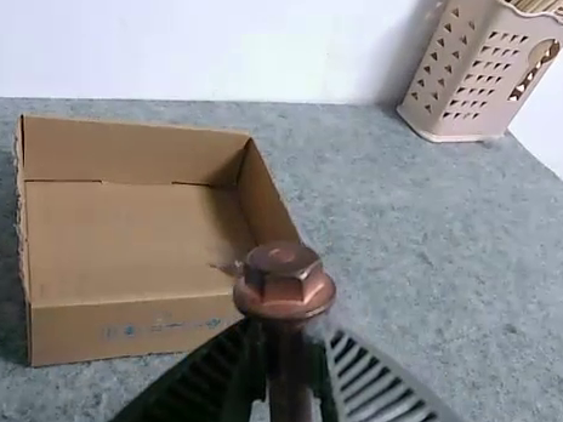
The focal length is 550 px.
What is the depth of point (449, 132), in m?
0.629
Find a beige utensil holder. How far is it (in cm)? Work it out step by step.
Pixel: (494, 53)
Opposite edges: (452, 140), (514, 9)
Apparent span = sqrt((514 - 452)^2 + (140 - 9)^2) = 145 px
Real span: about 15.2 cm
Distance = focal length * real span / apparent span = 550 * 15.2 / 145 = 57.7 cm
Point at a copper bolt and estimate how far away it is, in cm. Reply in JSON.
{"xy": [285, 290], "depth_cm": 11.0}
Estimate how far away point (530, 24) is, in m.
0.560
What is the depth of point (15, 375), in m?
0.274
